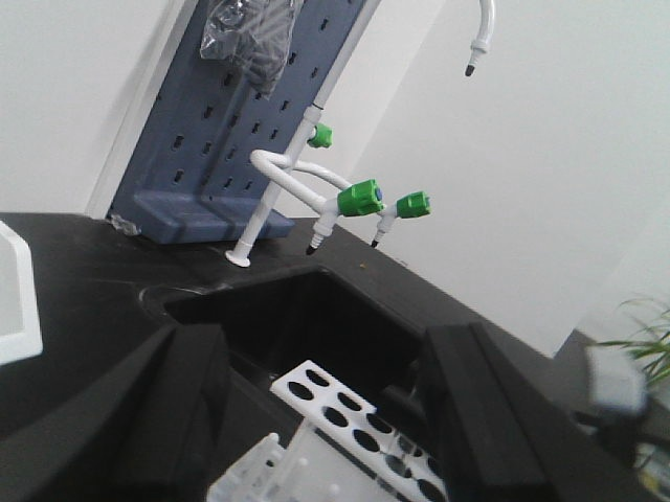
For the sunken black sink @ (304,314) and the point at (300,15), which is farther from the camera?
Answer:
sunken black sink @ (304,314)
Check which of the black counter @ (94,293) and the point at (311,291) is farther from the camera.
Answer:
point at (311,291)
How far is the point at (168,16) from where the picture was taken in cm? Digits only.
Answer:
66.5
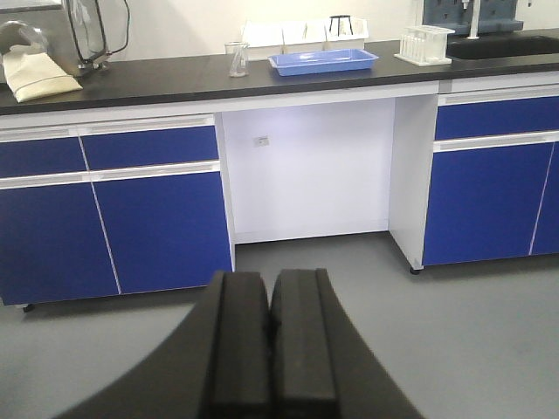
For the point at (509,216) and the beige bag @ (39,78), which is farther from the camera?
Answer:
point at (509,216)
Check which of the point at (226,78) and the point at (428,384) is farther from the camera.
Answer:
point at (226,78)
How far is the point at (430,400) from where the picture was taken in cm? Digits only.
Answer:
110.7
